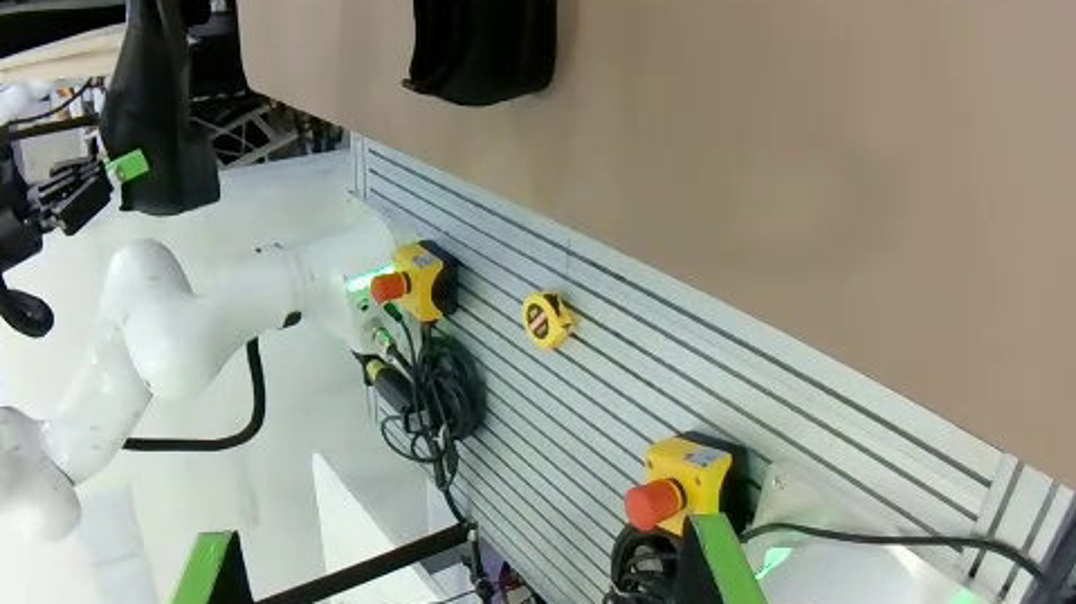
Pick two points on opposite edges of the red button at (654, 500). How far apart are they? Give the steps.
Actual size ≈ 4.9 cm
Opposite edges: (627, 518), (677, 486)
Apparent size = √((677 - 627)² + (518 - 486)²) = 59 px
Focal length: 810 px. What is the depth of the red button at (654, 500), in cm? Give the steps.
Depth = focal length × actual size / apparent size = 810 × 4.9 / 59 = 67.3 cm
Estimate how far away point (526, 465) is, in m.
1.01
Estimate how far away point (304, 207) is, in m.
2.26
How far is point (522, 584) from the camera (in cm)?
113.5
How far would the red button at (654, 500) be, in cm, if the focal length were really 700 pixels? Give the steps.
Depth = focal length × actual size / apparent size = 700 × 4.9 / 59 = 58.1 cm
